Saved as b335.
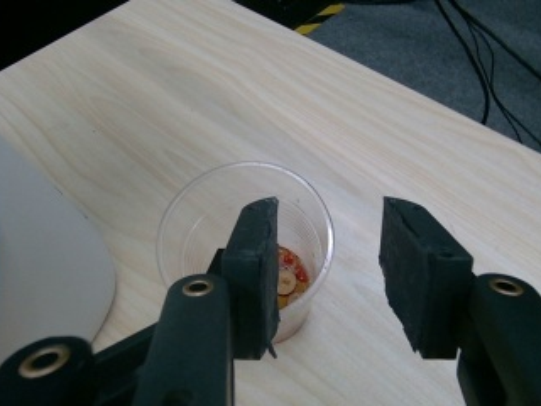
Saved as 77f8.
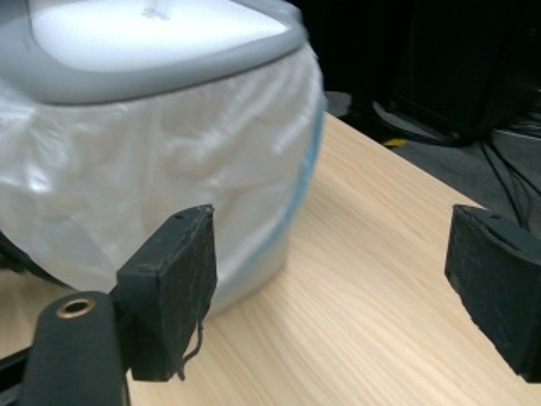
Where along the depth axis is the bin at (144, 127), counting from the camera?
Estimated at 21.3 cm.
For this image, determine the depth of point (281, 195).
Approximately 29.2 cm.
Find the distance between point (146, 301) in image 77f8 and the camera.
Somewhere near 6.8 cm.
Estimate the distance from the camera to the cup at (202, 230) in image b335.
Its depth is about 16.7 cm.
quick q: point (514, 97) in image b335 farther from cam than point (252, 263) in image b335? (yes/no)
Yes
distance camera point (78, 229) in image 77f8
About 23.9 cm from the camera.
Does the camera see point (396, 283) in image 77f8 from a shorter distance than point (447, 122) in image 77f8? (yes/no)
Yes
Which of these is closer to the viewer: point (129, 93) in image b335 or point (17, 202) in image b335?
point (17, 202) in image b335
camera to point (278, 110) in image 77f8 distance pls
25.0 cm, roughly.
